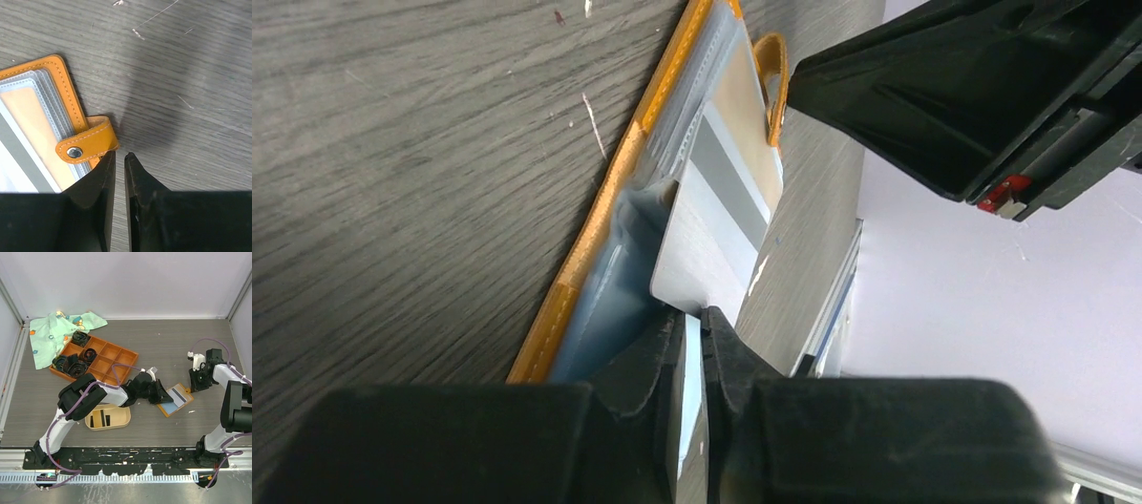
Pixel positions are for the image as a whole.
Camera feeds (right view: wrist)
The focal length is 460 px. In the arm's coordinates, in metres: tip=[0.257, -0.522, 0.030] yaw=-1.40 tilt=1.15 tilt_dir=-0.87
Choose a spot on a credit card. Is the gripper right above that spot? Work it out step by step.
Credit card: at (714, 211)
Where the gripper would land: (666, 303)
Gap right in the image ≈ 0.008 m
Gap up in the image ≈ 0.031 m
Image right, in the arm's axes = (cos(yaw), sin(yaw)) = (cos(-1.40), sin(-1.40)) = (0.170, -0.985)
Image up, in the arm's axes = (-sin(yaw), cos(yaw)) = (0.985, 0.170)
Move = gap right * image right + gap up * image up = 0.008 * (0.170, -0.985) + 0.031 * (0.985, 0.170) = (0.032, -0.003) m
Goal = tip + move = (0.257, -0.522) + (0.032, -0.003) = (0.289, -0.525) m
Distance to move = sqrt(0.032^2 + (-0.003)^2) = 0.032 m
Lined up (within 0.02 m)? 0.032 >= 0.02, so no
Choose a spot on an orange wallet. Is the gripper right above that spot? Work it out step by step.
Orange wallet: at (599, 221)
Where the gripper would land: (666, 303)
Gap right in the image ≈ -0.034 m
Gap up in the image ≈ 0.039 m
Image right, in the arm's axes = (cos(yaw), sin(yaw)) = (cos(-1.40), sin(-1.40)) = (0.170, -0.985)
Image up, in the arm's axes = (-sin(yaw), cos(yaw)) = (0.985, 0.170)
Move = gap right * image right + gap up * image up = -0.034 * (0.170, -0.985) + 0.039 * (0.985, 0.170) = (0.033, 0.040) m
Goal = tip + move = (0.257, -0.522) + (0.033, 0.040) = (0.290, -0.482) m
Distance to move = sqrt(0.033^2 + 0.040^2) = 0.052 m
Lined up (within 0.02 m)? 0.052 >= 0.02, so no
